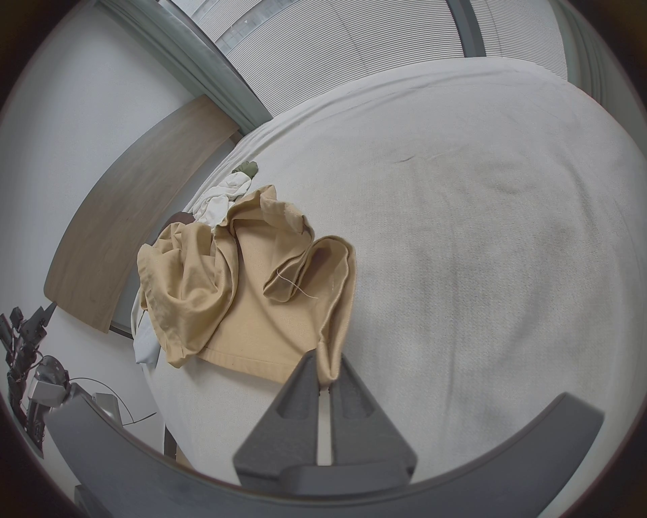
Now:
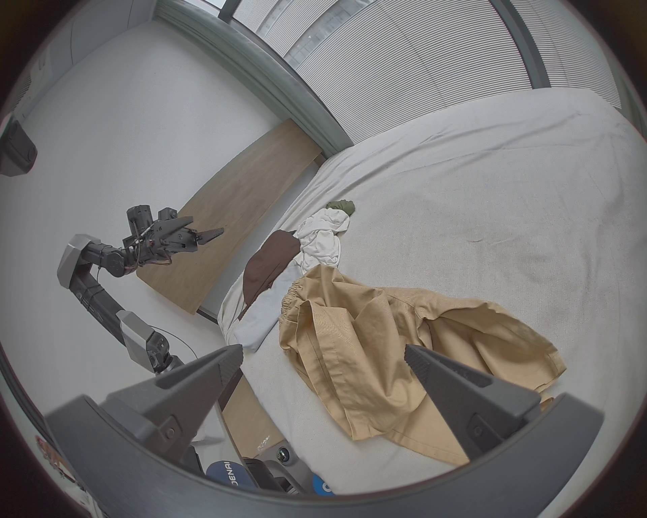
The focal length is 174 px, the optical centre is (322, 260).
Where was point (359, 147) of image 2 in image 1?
[277, 118]
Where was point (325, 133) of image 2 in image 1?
[242, 107]
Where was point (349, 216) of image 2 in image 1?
[250, 177]
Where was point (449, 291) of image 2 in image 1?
[373, 229]
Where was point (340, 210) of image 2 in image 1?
[240, 173]
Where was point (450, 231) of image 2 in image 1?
[367, 158]
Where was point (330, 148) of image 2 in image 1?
[247, 124]
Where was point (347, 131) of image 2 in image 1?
[268, 107]
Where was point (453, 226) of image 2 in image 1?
[371, 152]
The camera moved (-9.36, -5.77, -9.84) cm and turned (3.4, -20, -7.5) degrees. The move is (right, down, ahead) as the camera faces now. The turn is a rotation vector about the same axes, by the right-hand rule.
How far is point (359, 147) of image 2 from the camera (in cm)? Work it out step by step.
In image 1: (277, 118)
Lens distortion: too large to triangulate
Depth by eye ≈ 101.9 cm
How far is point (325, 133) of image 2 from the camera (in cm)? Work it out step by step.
In image 1: (242, 107)
Lens distortion: too large to triangulate
Depth by eye ≈ 114.8 cm
